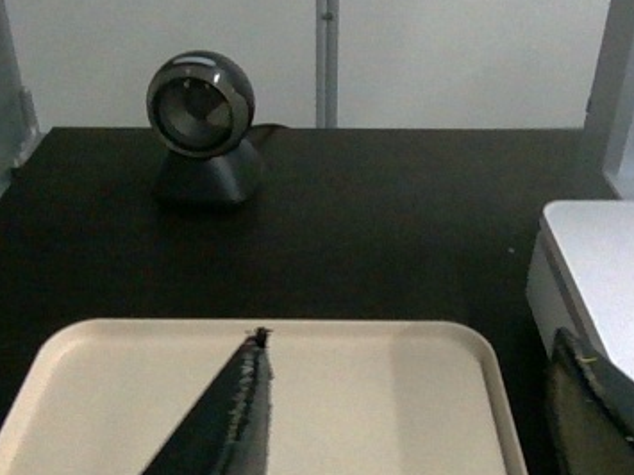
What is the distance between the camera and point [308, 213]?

64.4 cm

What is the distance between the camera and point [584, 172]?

62.4 cm

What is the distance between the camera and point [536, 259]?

49.2 cm

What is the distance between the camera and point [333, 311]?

53.4 cm

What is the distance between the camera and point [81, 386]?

47.8 cm

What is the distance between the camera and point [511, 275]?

56.1 cm

